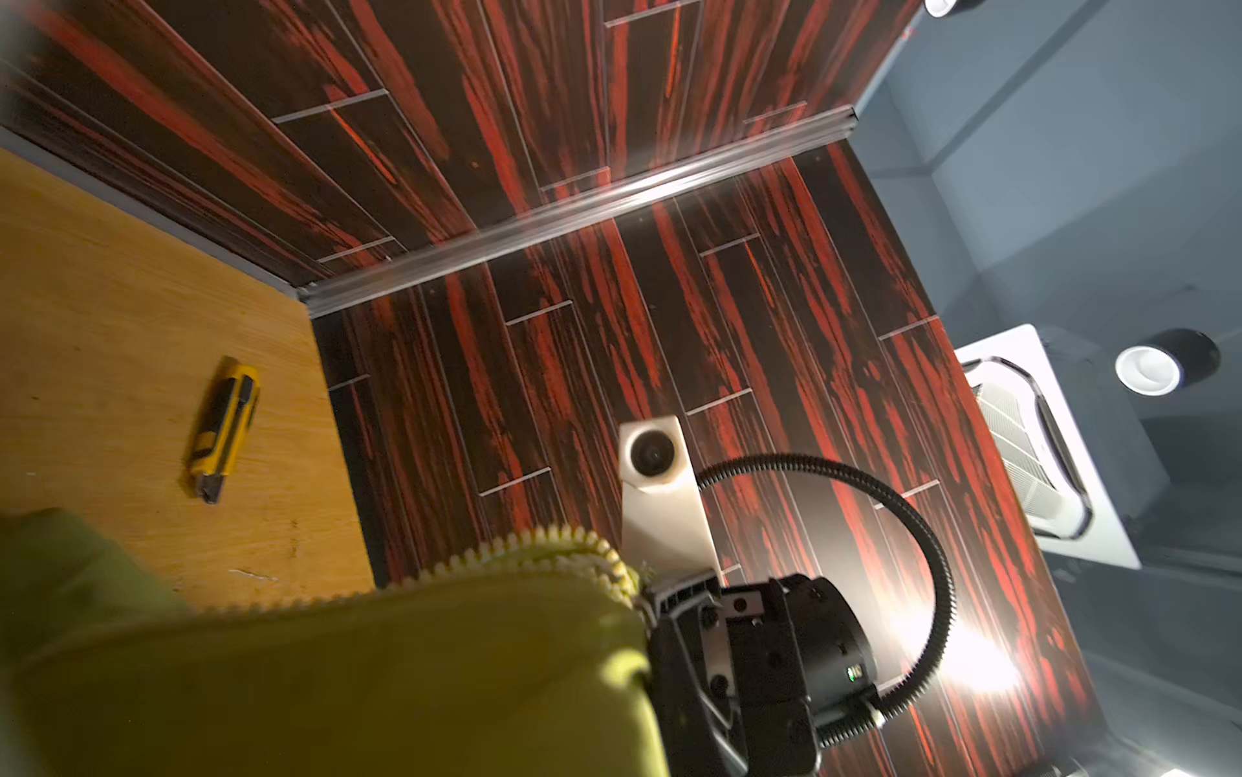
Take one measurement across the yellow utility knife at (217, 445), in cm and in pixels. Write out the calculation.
Actual size ≈ 14.1 cm
Edges: (198, 495), (248, 366)
Apparent size = √((248 - 198)² + (495 - 366)²) = 138 px
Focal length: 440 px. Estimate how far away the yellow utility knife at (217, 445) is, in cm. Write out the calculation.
Distance = focal length · actual size / apparent size = 440 · 14.1 / 138 = 45.0 cm
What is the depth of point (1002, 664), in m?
0.660
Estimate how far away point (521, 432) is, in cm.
67.1
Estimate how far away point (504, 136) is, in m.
0.535
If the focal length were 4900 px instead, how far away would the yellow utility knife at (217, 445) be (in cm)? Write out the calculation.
Distance = focal length · actual size / apparent size = 4900 · 14.1 / 138 = 500.7 cm
